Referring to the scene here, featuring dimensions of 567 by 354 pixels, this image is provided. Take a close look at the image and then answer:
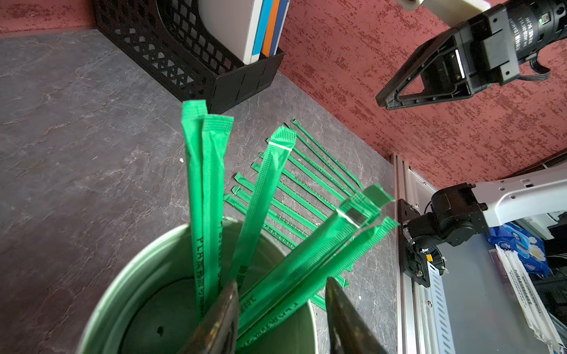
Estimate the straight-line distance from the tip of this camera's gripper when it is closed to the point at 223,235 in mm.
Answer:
50

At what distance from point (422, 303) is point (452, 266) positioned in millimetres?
194

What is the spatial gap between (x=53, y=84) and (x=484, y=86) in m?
0.525

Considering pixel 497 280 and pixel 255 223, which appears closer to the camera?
pixel 255 223

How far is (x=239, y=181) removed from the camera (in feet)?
1.076

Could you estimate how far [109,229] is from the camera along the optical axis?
21.8cm

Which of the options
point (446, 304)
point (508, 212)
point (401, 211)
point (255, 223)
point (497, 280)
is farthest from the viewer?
point (497, 280)

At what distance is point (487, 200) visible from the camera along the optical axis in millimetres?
348

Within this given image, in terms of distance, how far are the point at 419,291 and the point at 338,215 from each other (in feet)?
1.448

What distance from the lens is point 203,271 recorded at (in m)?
0.117

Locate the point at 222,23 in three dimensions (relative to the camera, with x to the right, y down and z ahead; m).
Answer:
(-0.101, -0.243, 0.339)

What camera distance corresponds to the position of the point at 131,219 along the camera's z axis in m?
0.233

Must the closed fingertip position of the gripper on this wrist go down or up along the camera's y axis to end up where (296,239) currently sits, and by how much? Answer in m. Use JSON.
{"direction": "down", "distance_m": 0.047}

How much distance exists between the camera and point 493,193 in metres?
0.349

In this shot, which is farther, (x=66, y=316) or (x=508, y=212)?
(x=508, y=212)

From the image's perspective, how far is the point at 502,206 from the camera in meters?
0.335

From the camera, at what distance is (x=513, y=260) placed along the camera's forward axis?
59.3 cm

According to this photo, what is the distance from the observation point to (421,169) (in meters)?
0.696

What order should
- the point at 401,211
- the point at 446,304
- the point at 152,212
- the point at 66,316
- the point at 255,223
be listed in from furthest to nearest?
the point at 401,211 → the point at 446,304 → the point at 152,212 → the point at 66,316 → the point at 255,223

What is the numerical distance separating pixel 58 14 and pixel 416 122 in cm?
84.7

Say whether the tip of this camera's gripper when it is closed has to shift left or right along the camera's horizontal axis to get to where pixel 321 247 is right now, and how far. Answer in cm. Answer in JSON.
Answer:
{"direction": "right", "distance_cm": 1.9}

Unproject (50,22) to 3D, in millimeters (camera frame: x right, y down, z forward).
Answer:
(-382, -238, 329)

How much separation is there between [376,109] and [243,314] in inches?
26.72

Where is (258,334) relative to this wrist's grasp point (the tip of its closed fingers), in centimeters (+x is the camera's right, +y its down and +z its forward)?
(-1.4, 4.0, 2.6)

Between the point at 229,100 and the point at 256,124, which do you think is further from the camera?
the point at 256,124

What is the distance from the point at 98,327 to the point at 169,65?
14.45 inches

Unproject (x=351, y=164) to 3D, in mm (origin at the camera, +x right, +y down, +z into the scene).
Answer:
(186, -28, 529)
